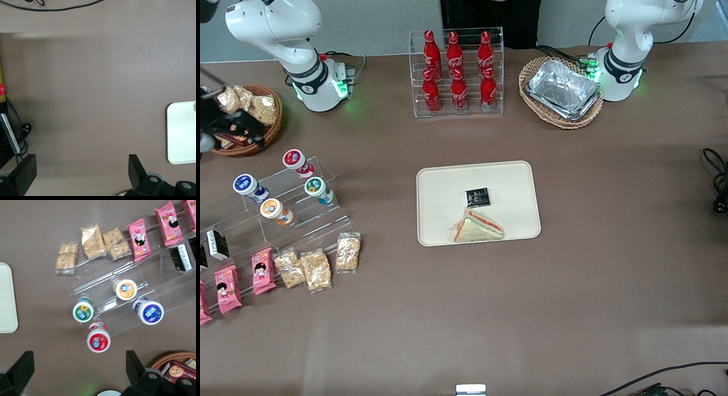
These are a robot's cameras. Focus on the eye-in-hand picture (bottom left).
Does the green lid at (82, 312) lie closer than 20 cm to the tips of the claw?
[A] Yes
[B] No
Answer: B
